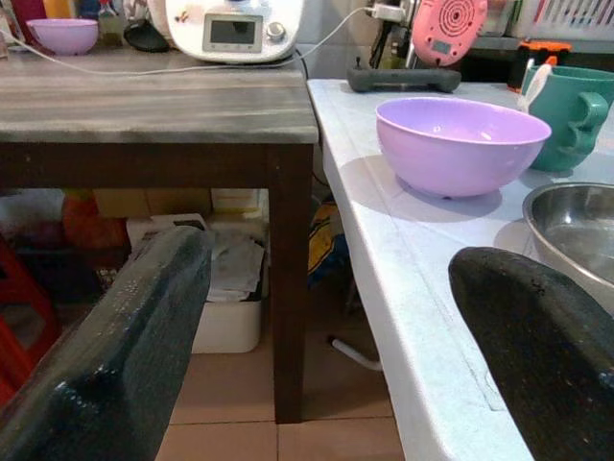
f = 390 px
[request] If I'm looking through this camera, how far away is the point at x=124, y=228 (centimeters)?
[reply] Estimated at 110.3 cm.
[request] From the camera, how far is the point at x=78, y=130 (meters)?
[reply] Approximately 0.462 m.
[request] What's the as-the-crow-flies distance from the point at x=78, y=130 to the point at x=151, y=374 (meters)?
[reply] Straight line: 0.490 m.
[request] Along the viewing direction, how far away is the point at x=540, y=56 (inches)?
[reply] Approximately 27.8 in.
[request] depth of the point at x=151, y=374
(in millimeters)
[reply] The depth is 66 mm.
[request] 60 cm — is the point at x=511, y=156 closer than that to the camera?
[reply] yes
